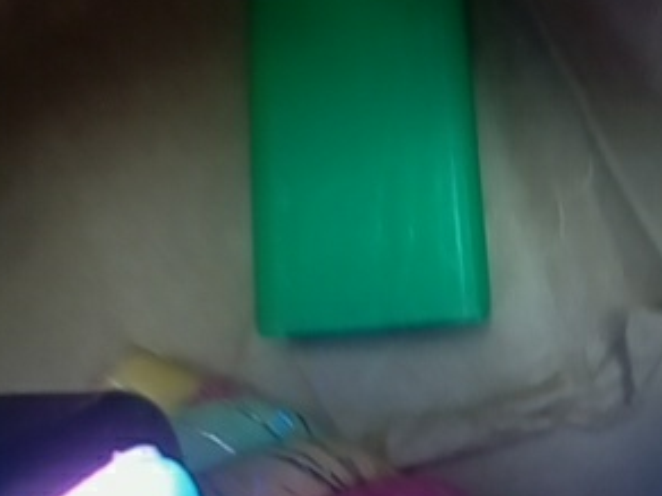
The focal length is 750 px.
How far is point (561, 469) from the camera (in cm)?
10.0
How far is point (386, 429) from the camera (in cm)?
10.2
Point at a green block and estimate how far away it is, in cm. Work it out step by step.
Pixel: (366, 137)
Endpoints: (251, 114), (473, 98)
Span in the image = sqrt((473 - 251)^2 + (114 - 98)^2) = 223 px
True span: about 2.9 cm
Depth = focal length * true span / span in the image = 750 * 2.9 / 223 = 9.8 cm
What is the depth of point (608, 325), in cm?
10.3
